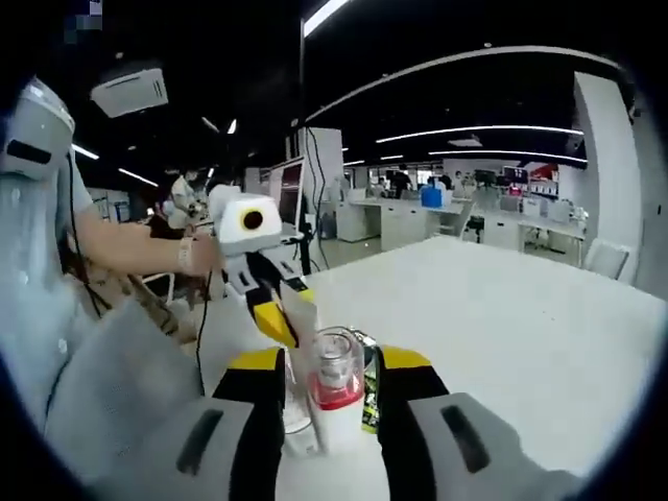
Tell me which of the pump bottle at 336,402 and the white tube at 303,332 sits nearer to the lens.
The pump bottle.
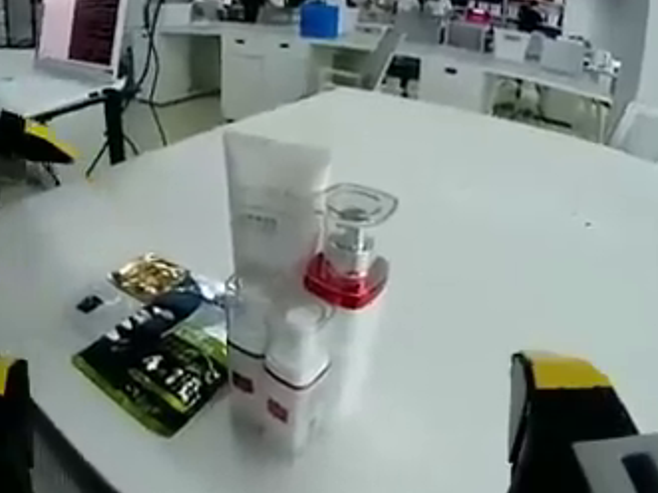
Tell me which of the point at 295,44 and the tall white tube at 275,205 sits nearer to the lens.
The tall white tube at 275,205.
